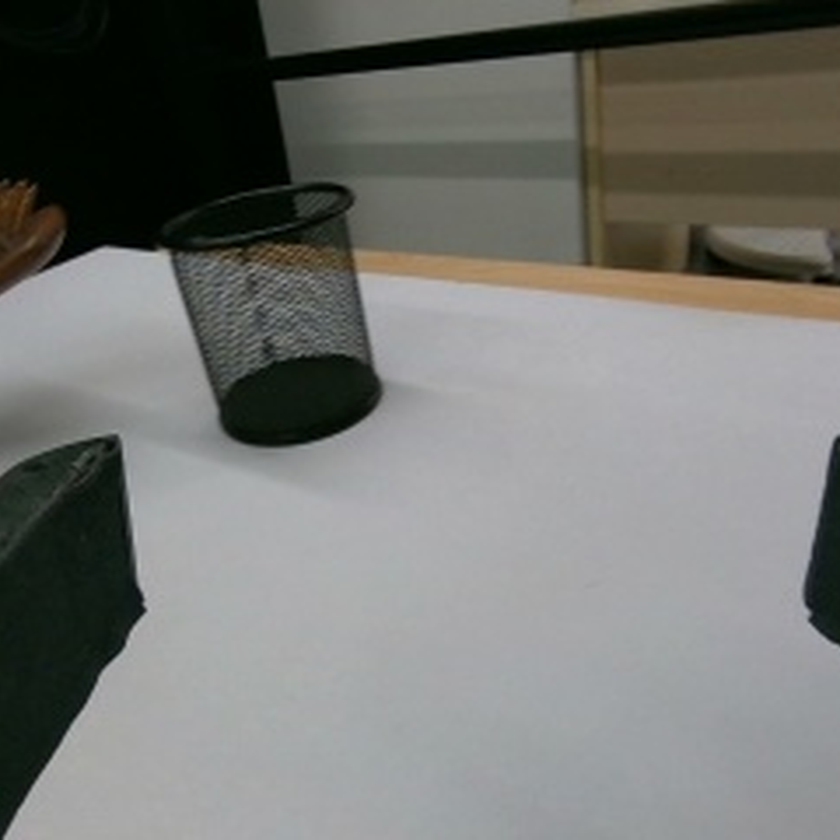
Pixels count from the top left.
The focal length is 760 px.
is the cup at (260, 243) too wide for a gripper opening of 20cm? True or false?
False
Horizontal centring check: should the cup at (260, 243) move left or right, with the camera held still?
Right
